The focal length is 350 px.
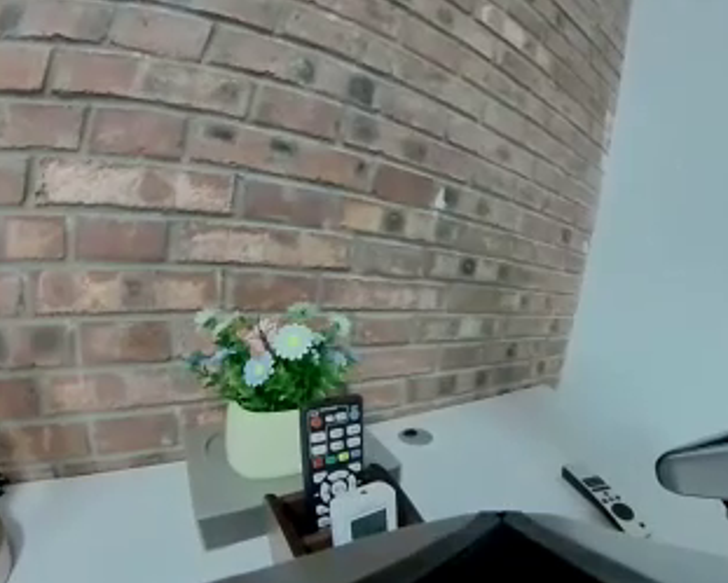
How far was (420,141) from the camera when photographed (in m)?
0.560

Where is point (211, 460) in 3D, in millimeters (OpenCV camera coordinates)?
(-191, 189, 407)

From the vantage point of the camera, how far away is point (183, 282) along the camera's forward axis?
455mm

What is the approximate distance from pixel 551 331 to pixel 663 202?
0.453m

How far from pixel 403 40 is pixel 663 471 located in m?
0.630

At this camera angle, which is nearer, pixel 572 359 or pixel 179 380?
pixel 179 380

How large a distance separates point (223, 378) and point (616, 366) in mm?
884

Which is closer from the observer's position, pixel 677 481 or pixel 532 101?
pixel 677 481

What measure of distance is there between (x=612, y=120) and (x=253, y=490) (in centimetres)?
112.9

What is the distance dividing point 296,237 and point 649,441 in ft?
2.572

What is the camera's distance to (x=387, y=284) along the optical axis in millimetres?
585

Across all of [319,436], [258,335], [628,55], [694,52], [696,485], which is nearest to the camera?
[696,485]

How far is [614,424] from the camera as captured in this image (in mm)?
617

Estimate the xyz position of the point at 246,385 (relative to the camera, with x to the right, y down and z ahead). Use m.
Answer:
(-0.125, 0.094, 0.378)

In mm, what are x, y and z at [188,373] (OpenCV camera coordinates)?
(-234, 99, 471)

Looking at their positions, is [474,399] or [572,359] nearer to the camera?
[474,399]

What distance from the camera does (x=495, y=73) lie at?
59.2cm

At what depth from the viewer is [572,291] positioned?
2.745ft

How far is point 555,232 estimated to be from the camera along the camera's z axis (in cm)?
75.5

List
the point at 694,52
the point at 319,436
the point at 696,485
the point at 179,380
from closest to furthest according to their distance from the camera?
the point at 696,485 < the point at 319,436 < the point at 179,380 < the point at 694,52

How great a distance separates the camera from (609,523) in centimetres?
32.0

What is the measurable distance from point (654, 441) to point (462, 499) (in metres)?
0.506

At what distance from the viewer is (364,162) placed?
529mm
